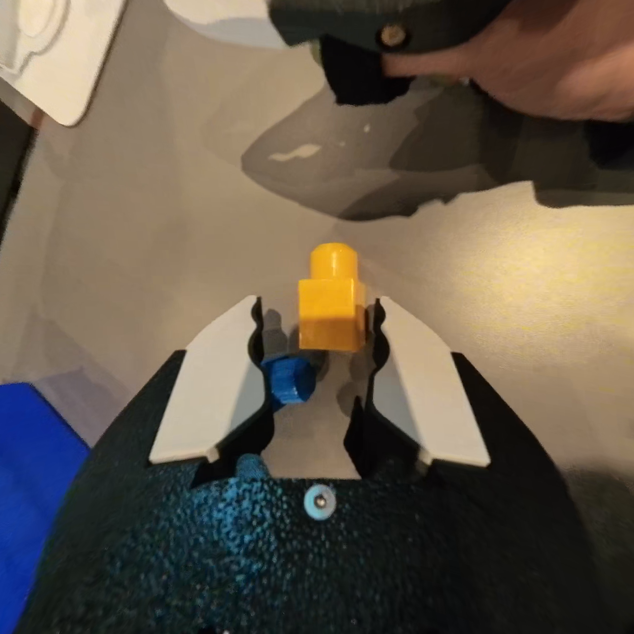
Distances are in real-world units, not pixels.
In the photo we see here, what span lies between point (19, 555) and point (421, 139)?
360 mm

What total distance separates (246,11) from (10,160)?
0.412m

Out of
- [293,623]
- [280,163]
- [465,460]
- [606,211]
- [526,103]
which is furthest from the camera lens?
[280,163]

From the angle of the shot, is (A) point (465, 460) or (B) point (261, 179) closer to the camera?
(A) point (465, 460)

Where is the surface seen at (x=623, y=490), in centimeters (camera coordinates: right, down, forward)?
(14.2, 8.0, 12.3)

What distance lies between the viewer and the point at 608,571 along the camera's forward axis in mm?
125

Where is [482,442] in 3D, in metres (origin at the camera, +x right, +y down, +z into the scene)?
(0.040, 0.030, 0.064)

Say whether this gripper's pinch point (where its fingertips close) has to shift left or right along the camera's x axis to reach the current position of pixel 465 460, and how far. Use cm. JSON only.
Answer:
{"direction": "right", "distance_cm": 3.3}

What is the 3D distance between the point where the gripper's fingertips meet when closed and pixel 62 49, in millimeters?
378

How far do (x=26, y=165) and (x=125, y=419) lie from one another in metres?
0.414

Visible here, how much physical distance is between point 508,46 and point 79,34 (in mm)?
383

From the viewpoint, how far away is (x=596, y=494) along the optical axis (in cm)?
12.7

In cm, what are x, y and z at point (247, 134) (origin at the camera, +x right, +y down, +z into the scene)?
(-5.1, -13.3, 19.4)

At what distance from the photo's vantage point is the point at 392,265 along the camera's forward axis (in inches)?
6.29

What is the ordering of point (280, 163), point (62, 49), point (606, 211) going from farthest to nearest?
point (62, 49) > point (280, 163) > point (606, 211)

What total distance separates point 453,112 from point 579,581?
0.623 feet

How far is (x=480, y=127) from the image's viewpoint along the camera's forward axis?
0.467 feet

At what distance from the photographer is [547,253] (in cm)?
13.3

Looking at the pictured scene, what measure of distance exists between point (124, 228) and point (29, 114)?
209mm

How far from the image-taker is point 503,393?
0.140 m

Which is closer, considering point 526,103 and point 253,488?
point 253,488

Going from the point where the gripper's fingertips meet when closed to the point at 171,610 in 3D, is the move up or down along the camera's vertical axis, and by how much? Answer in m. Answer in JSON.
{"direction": "down", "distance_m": 0.051}

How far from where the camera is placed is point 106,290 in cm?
25.2

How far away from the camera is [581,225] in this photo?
0.420 ft

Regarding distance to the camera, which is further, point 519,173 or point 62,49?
point 62,49

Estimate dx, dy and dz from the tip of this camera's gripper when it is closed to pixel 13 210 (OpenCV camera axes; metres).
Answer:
(-0.350, -0.114, 0.162)

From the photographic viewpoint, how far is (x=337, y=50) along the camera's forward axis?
0.092 metres
